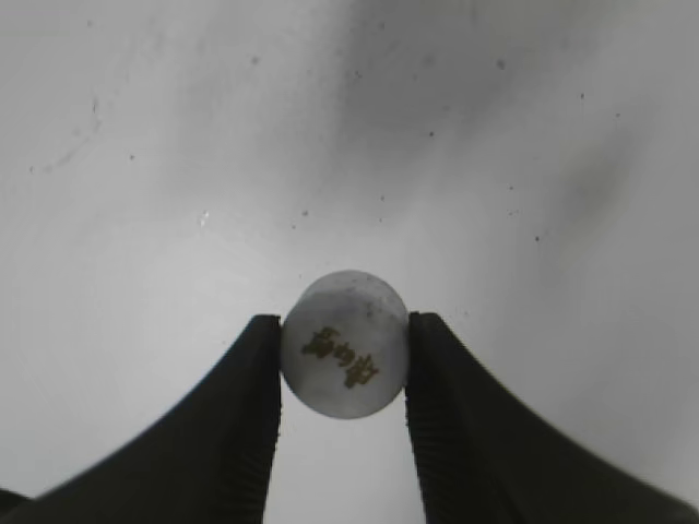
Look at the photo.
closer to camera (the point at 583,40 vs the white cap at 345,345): white cap at 345,345
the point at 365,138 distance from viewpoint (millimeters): 164
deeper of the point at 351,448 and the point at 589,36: point at 351,448
